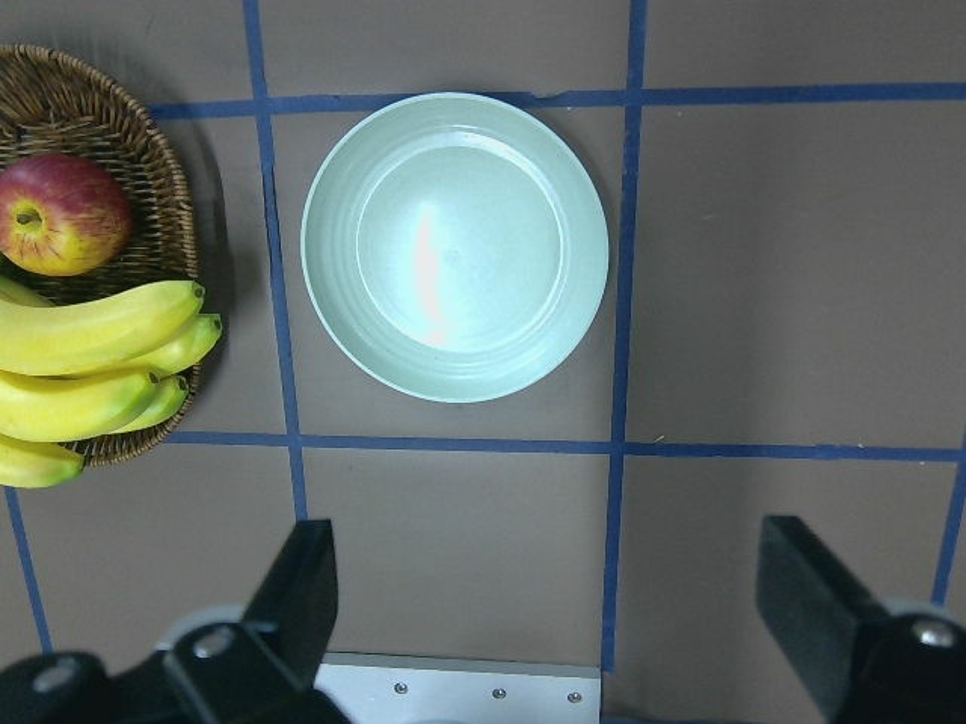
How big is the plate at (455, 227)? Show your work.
True size ≈ 19.8 cm
Edge pixels: (454, 94), (454, 401)
Apparent size = 401 − 94 = 307 px
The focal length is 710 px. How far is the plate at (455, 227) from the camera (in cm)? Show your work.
Depth = focal length × true size ÷ apparent size = 710 × 19.8 ÷ 307 = 45.8 cm
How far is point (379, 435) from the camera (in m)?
0.521
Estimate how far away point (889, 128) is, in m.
0.430
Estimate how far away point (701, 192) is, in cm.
45.0
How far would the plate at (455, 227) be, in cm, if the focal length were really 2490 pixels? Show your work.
Depth = focal length × true size ÷ apparent size = 2490 × 19.8 ÷ 307 = 160.6 cm
